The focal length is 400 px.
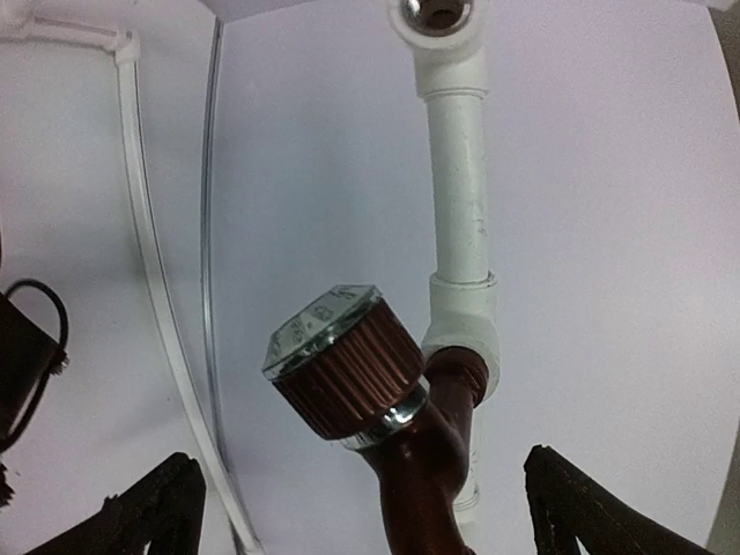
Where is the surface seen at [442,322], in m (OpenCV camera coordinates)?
(0.038, 0.021, 0.184)

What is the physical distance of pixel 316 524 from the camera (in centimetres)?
62.7

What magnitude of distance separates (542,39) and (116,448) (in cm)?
83.9

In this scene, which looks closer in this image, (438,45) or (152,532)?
(152,532)

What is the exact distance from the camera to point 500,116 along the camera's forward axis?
0.538 meters

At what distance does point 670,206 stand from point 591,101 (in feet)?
0.669

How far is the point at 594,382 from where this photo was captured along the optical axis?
1.699 feet

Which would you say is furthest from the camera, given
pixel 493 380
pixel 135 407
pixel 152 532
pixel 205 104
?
pixel 205 104

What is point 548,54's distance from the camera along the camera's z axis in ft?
1.687

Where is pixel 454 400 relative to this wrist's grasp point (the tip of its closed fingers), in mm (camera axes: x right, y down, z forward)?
(30, -8, 39)

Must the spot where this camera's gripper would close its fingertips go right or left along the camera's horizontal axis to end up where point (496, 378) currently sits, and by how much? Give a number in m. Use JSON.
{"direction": "right", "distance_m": 0.058}

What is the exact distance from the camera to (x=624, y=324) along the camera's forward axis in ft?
1.658

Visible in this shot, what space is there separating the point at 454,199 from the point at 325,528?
67.2 cm

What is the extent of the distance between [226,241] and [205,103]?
0.239 meters

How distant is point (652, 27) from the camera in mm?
463

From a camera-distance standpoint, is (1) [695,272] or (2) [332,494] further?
(2) [332,494]

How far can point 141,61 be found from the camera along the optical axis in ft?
1.408

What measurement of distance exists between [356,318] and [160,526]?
0.226 feet

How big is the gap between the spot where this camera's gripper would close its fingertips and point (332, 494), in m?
0.616

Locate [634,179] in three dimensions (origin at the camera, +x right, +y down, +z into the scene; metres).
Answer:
(0.413, -0.149, 0.494)

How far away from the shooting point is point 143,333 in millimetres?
460

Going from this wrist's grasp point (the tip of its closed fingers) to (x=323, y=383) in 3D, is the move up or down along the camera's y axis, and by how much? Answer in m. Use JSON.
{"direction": "up", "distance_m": 0.026}

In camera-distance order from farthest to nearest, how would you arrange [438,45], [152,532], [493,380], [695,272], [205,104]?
[205,104] > [695,272] > [493,380] > [438,45] > [152,532]

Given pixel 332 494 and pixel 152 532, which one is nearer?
pixel 152 532

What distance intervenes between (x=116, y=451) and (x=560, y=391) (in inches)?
24.09

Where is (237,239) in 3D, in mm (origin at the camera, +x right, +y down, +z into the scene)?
(-205, -64, 638)

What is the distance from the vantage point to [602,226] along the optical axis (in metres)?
0.510
